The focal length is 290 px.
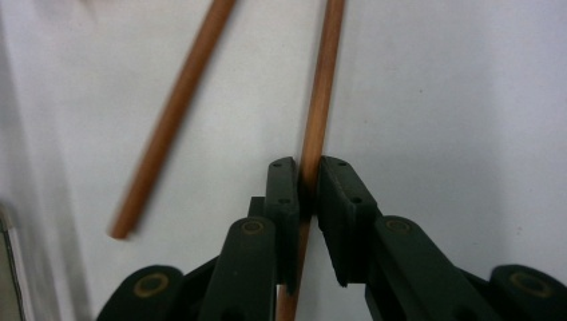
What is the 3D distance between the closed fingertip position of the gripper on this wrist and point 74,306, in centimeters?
10.7

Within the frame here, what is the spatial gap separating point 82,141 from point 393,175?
0.118 metres

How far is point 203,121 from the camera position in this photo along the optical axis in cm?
10.7

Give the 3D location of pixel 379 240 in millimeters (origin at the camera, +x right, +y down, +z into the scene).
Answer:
(21, 17, 62)

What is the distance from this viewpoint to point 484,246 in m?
0.106

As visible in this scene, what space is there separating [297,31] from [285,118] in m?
0.031

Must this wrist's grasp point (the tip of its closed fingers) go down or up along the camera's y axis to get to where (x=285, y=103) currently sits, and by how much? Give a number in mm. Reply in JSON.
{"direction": "up", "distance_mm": 27}

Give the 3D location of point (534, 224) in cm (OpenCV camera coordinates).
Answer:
(9.2, 2.3, 10.5)

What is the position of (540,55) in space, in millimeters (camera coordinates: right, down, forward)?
(91, -37, 101)

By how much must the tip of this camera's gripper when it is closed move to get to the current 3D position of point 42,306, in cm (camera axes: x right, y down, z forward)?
(-10.6, 5.2, 0.2)

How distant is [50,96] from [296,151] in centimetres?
9.6

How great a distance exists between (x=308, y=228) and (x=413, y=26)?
0.080 meters

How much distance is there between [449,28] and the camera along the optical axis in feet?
0.333

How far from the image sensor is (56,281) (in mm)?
114

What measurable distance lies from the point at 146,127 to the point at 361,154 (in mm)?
81

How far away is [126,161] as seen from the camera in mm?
110

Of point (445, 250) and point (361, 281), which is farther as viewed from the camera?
point (445, 250)

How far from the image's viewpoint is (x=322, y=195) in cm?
8.9

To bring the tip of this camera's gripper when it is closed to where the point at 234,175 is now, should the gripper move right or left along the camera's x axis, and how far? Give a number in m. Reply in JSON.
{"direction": "left", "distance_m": 0.028}

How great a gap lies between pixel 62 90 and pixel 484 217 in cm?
16.5

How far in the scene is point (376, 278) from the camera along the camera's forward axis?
2.60 inches

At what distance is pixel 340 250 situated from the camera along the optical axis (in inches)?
2.85

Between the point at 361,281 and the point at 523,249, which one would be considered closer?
the point at 361,281

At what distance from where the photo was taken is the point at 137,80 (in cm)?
10.8
